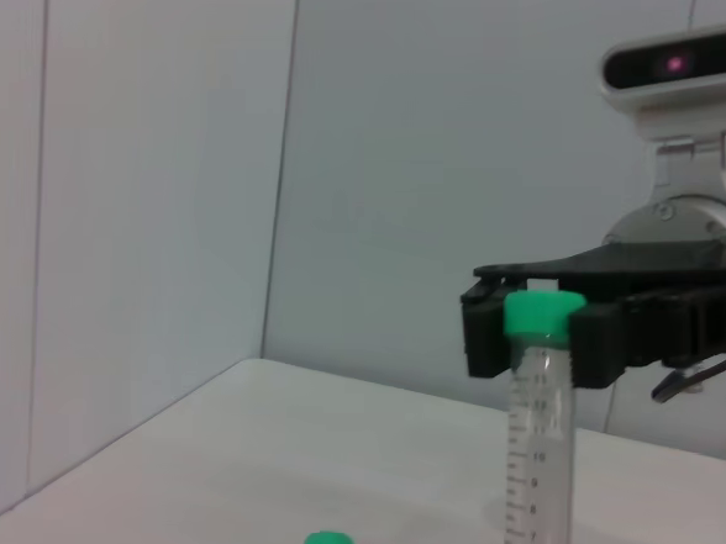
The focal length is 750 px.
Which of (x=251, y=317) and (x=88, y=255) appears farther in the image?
(x=251, y=317)

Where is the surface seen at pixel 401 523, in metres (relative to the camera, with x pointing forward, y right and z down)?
(0.543, 0.028, 0.182)

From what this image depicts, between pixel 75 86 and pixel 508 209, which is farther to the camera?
pixel 508 209

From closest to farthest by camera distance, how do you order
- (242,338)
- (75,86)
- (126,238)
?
1. (75,86)
2. (126,238)
3. (242,338)

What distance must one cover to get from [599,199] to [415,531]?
1.258ft

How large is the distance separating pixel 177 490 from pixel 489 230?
0.406 meters

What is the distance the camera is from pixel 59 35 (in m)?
0.451

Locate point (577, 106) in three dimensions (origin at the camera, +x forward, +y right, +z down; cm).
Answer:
(73.5, 20.6, -16.0)

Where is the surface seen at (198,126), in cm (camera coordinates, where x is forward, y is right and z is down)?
(62.9, -13.8, -12.2)

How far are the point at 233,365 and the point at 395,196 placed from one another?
249 mm

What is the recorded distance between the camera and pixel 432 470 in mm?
635

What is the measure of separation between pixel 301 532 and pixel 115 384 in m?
0.188

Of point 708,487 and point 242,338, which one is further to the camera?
point 242,338

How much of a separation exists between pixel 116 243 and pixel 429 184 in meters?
0.348

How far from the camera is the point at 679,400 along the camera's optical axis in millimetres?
773

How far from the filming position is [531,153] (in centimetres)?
75.2

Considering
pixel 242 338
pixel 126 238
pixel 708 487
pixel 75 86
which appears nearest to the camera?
pixel 75 86

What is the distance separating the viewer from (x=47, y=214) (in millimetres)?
469

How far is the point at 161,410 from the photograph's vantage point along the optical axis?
0.664 meters

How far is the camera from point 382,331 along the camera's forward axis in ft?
2.701

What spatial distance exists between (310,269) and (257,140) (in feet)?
0.527

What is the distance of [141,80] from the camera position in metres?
0.539

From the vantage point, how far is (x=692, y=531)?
59.9 centimetres
